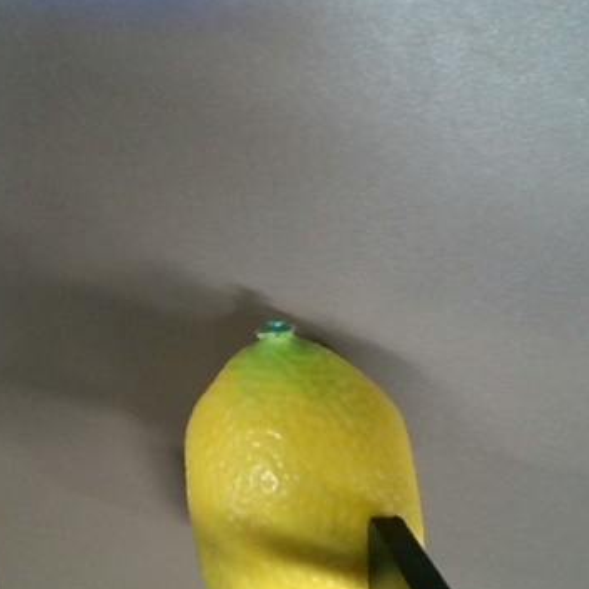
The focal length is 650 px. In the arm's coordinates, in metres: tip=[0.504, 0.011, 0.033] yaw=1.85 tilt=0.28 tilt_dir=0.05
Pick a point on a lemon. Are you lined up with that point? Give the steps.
Lemon: at (302, 512)
Going straight down, the gripper lands at: (180, 524)
Offset right in the picture: about 0.028 m
Offset up in the picture: about 0.019 m
Picture right, in the arm's axes = (cos(yaw), sin(yaw)) = (cos(1.85), sin(1.85)) = (-0.276, 0.961)
Picture up, in the arm's axes = (-sin(yaw), cos(yaw)) = (-0.961, -0.276)
Move = offset right * picture right + offset up * picture up = 0.028 * (-0.276, 0.961) + 0.019 * (-0.961, -0.276) = (-0.026, 0.022) m
Target = tip + move = (0.504, 0.011) + (-0.026, 0.022) = (0.478, 0.033) m
Distance to move = sqrt((-0.026)^2 + 0.022^2) = 0.034 m
Lined up (within 0.02 m)? 0.034 >= 0.02, so no
